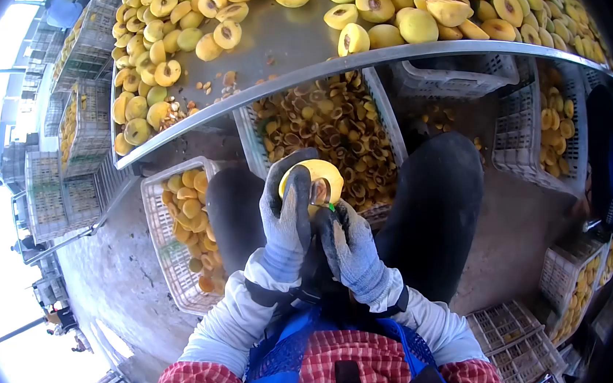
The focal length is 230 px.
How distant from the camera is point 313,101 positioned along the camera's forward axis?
0.520 metres

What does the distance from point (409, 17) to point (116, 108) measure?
2.130ft

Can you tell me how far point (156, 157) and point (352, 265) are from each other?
1111mm

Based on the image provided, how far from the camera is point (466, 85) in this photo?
0.462 metres

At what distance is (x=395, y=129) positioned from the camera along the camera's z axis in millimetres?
436

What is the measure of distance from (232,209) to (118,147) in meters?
0.375

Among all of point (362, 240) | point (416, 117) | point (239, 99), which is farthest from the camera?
point (416, 117)

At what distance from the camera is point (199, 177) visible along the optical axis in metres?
0.631

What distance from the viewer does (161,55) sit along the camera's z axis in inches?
14.91

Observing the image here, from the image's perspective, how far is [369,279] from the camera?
0.244 metres

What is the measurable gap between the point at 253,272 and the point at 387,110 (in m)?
0.401

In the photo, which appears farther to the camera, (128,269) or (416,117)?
(128,269)

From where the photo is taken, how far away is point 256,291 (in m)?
0.271

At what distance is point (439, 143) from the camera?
26.2 centimetres

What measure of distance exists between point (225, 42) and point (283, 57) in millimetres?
134

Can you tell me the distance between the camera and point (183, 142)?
0.904m

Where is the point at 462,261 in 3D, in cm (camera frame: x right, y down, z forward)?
(24.4, 10.8, 27.6)

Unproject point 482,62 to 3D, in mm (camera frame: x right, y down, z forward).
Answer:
(571, -410, 458)

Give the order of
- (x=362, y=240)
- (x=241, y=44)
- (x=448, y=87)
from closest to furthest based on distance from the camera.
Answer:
(x=362, y=240) < (x=241, y=44) < (x=448, y=87)

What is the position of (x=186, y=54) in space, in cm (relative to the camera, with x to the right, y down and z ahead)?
(-28.7, -33.5, 41.3)

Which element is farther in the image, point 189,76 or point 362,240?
point 189,76

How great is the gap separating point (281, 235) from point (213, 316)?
6.96 inches
